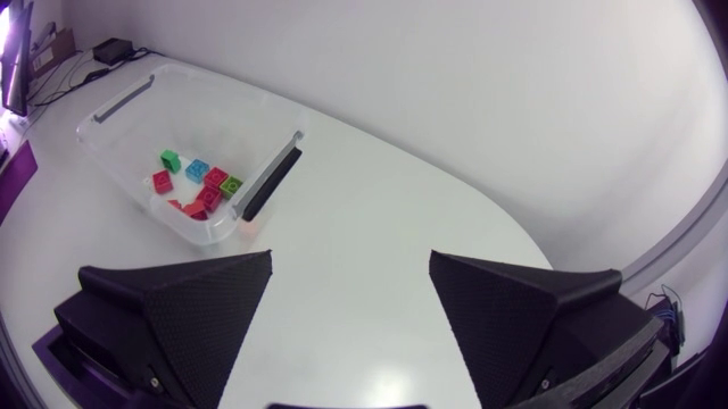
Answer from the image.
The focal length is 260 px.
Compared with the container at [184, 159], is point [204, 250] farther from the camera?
Nope.

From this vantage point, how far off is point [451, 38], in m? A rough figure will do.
About 0.39 metres.

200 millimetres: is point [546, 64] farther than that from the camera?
Yep.

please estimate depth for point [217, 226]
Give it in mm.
About 177 millimetres.

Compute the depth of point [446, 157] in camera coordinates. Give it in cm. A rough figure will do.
About 57 centimetres.

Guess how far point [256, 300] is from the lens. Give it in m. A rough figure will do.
About 0.09 metres.

